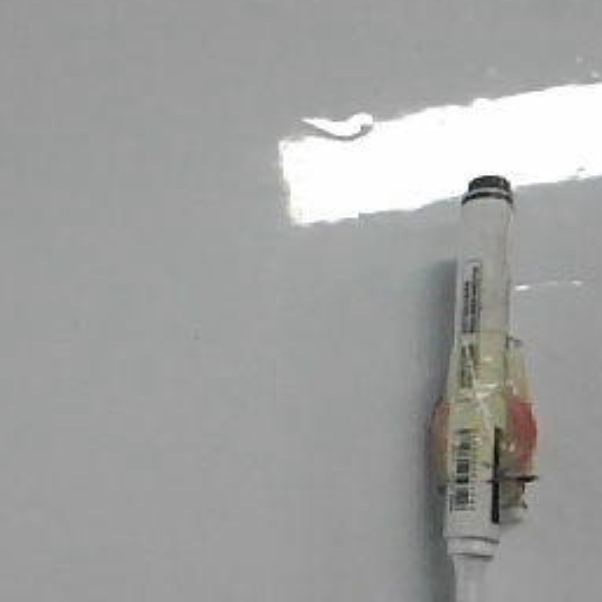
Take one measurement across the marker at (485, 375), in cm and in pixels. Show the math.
Physical size ≈ 11.8 cm
Edges: (480, 176), (490, 563)
Apparent size = √((490 − 480)² + (563 − 176)²) = 387 px
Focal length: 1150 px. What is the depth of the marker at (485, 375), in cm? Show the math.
Depth = focal length × physical size ÷ apparent size = 1150 × 11.8 ÷ 387 = 35.1 cm
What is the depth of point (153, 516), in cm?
34.5
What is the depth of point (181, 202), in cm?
37.9
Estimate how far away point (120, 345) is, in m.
0.364
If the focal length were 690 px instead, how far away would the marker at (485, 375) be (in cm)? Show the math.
Depth = focal length × physical size ÷ apparent size = 690 × 11.8 ÷ 387 = 21.0 cm
